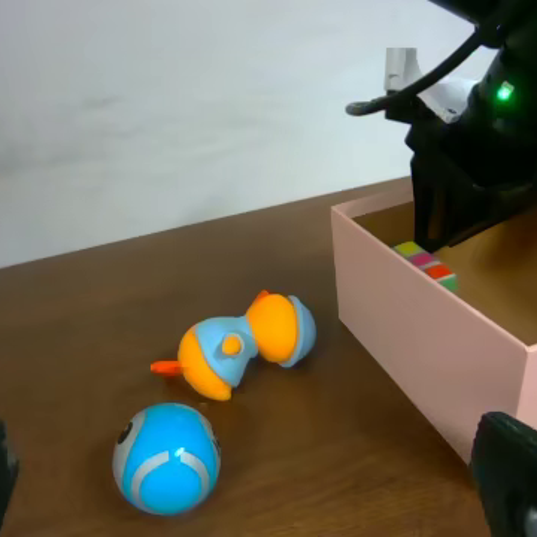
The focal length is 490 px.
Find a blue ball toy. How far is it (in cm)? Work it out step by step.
Location: (167, 448)
Edge pixels: (114, 459), (218, 459)
Size in pixels = 218 − 114 = 104 px
True size ≈ 5.6 cm
Distance from the camera = focal length × true size / size in pixels = 490 × 5.6 / 104 = 26.4 cm
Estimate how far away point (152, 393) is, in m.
0.369
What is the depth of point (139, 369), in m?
0.397
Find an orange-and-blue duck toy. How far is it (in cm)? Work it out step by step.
Location: (270, 334)
Edge pixels: (183, 376), (308, 311)
Size in pixels = √((308 − 183)² + (376 − 311)²) = 141 px
True size ≈ 10.0 cm
Distance from the camera = focal length × true size / size in pixels = 490 × 10.0 / 141 = 34.8 cm
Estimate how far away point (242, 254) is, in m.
0.538
